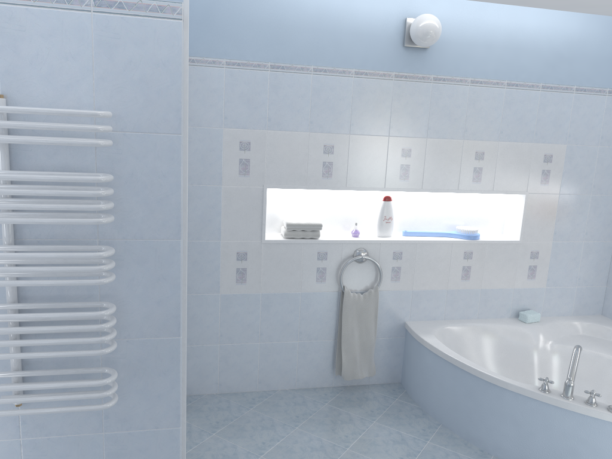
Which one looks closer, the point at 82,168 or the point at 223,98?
the point at 82,168

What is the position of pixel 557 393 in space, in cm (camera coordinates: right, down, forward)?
(127, 83, 268)

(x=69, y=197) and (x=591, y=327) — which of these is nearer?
(x=69, y=197)

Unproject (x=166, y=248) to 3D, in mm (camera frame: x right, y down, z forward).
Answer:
(-447, 62, 1697)

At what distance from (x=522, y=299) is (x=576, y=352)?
1018 millimetres

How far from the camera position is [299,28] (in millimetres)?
3032

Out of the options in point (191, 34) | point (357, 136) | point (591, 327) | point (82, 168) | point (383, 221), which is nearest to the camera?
point (82, 168)

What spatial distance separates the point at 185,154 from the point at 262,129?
4.27 ft

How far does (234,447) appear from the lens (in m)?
2.84

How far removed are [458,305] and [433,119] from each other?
1.27m

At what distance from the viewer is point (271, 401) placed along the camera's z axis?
3.32 m

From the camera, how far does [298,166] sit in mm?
3192

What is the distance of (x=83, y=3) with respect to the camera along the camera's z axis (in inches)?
59.3

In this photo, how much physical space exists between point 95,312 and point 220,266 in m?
1.66

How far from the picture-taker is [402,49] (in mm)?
3183

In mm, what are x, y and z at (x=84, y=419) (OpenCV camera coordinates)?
(-733, 628, 1754)

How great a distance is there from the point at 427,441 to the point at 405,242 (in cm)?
120

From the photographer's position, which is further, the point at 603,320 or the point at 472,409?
the point at 603,320

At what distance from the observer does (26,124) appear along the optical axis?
1.41 m

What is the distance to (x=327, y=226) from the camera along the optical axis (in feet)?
11.5

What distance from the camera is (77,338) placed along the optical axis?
1564 mm

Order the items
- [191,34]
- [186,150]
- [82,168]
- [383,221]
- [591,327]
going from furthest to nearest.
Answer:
1. [591,327]
2. [383,221]
3. [191,34]
4. [186,150]
5. [82,168]

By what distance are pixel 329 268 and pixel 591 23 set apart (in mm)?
2310
